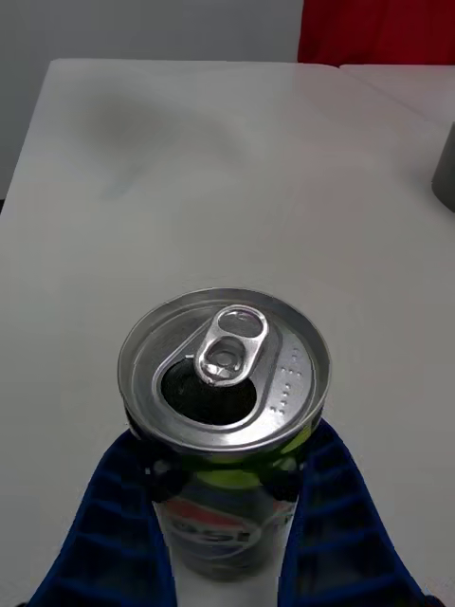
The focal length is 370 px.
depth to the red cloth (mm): 1086
